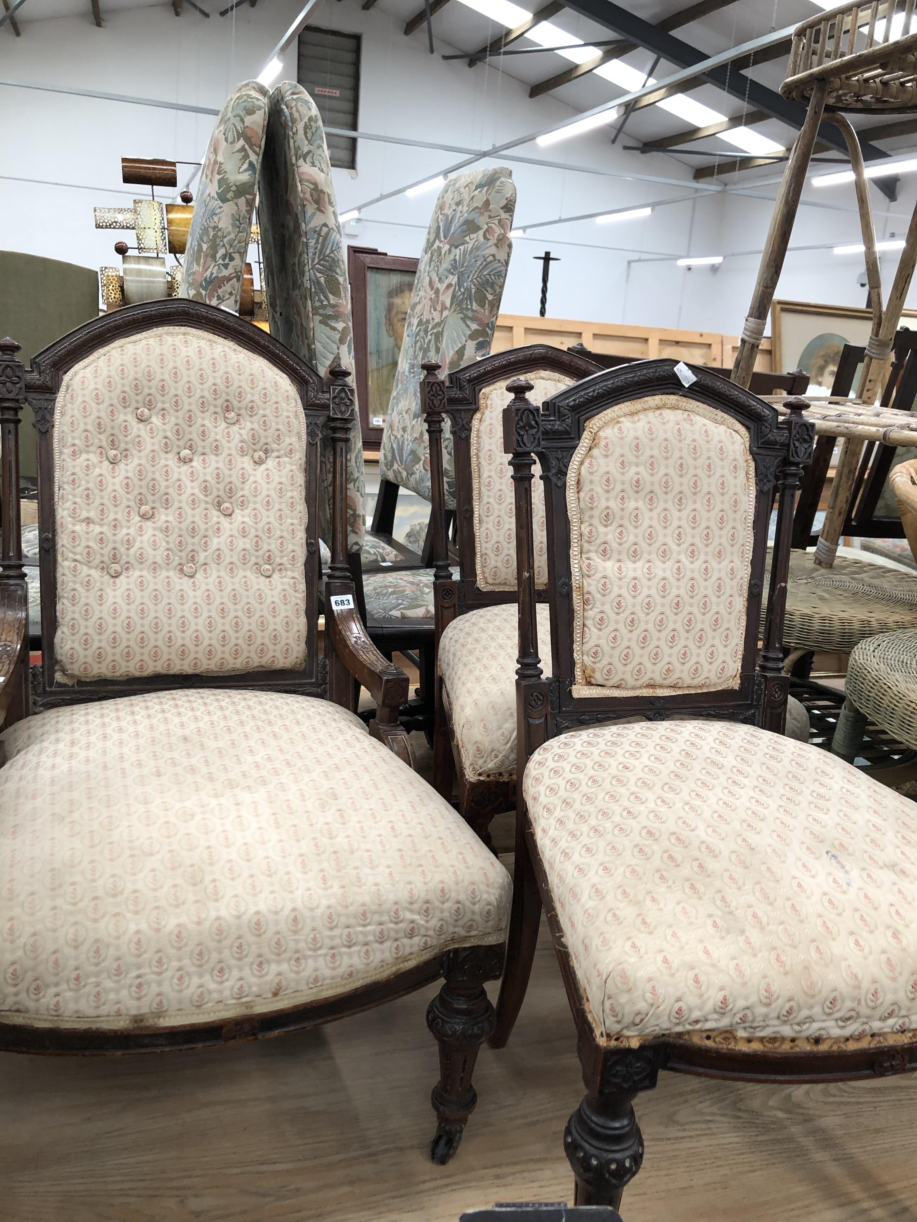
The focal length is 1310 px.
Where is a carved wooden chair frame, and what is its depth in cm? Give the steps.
Pixel: (465, 589)
Edges: (476, 831), (483, 358)
Span in the image = sqrt((483 - 476)^2 + (831 - 358)^2) = 473 px
Actual span ≈ 65.9 cm
Depth = focal length * actual span / span in the image = 1310 * 65.9 / 473 = 182.5 cm
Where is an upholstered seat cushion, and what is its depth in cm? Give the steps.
Pixel: (494, 687)
Edges: (443, 679), (806, 727)
Span in the image = sqrt((806 - 443)^2 + (727 - 679)^2) = 366 px
Actual span ≈ 45.4 cm
Depth = focal length * actual span / span in the image = 1310 * 45.4 / 366 = 162.5 cm
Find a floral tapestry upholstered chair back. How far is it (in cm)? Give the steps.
Pixel: (310, 268)
Edges: (284, 81), (350, 550)
Span in the image = sqrt((350 - 284)^2 + (550 - 81)^2) = 474 px
Actual span ≈ 60.0 cm
Depth = focal length * actual span / span in the image = 1310 * 60.0 / 474 = 165.8 cm
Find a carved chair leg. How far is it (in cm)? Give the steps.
Pixel: (518, 943)
Edges: (504, 1046), (523, 833)
Span in the image = sqrt((523 - 504)^2 + (1046 - 833)^2) = 214 px
Actual span ≈ 23.0 cm
Depth = focal length * actual span / span in the image = 1310 * 23.0 / 214 = 140.8 cm
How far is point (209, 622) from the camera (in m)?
1.50
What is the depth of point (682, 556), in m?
1.44
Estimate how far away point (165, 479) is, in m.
1.49
